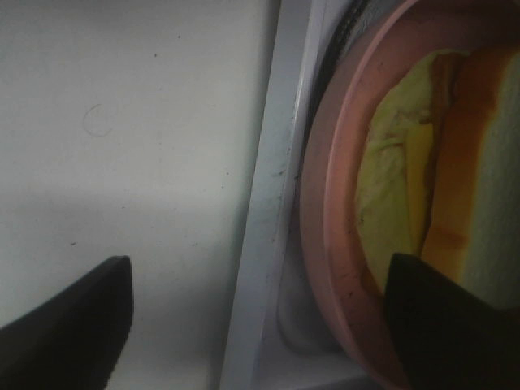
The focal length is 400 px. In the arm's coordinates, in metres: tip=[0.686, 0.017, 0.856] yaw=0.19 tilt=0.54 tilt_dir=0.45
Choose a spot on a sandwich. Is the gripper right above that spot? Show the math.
Sandwich: pixel (406, 179)
Where the gripper would land: (150, 198)
Error right in the image ≈ 0.103 m
Error up in the image ≈ 0.014 m
Image right, in the arm's axes = (cos(yaw), sin(yaw)) = (cos(0.19), sin(0.19)) = (0.982, 0.189)
Image up, in the arm's axes = (-sin(yaw), cos(yaw)) = (-0.189, 0.982)
Move = error right * image right + error up * image up = 0.103 * (0.982, 0.189) + 0.014 * (-0.189, 0.982) = (0.098, 0.033) m
Goal = tip + move = (0.686, 0.017) + (0.098, 0.033) = (0.784, 0.050) m
Distance to move = sqrt(0.098^2 + 0.033^2) = 0.103 m
Lined up (within 0.02 m)? 0.103 >= 0.02, so no
